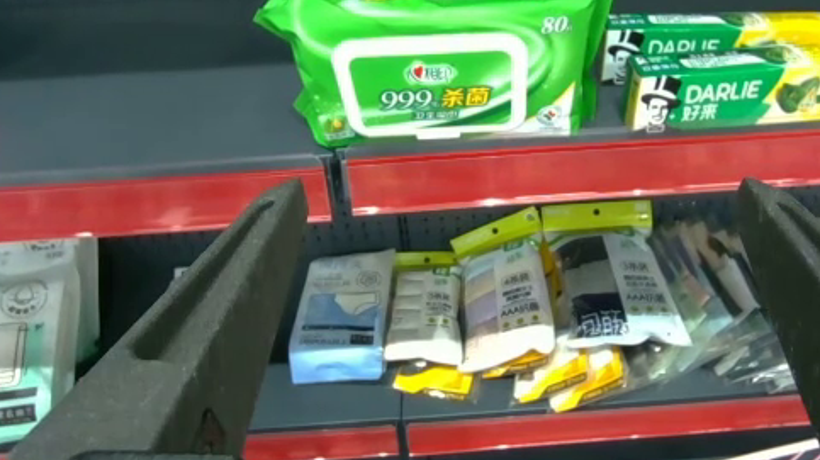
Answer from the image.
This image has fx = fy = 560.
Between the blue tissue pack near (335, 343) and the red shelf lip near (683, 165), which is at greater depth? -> the blue tissue pack
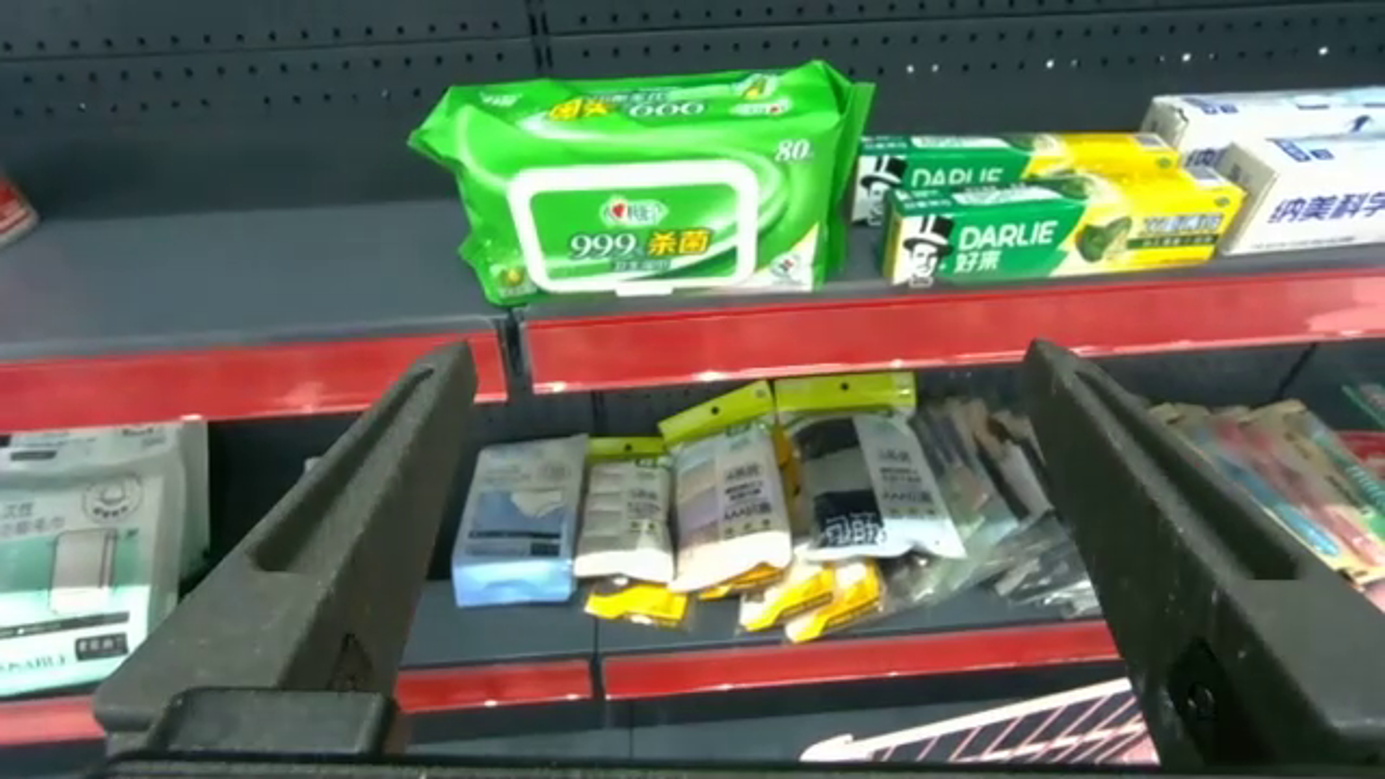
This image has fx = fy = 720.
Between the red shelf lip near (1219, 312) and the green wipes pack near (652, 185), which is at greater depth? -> the red shelf lip
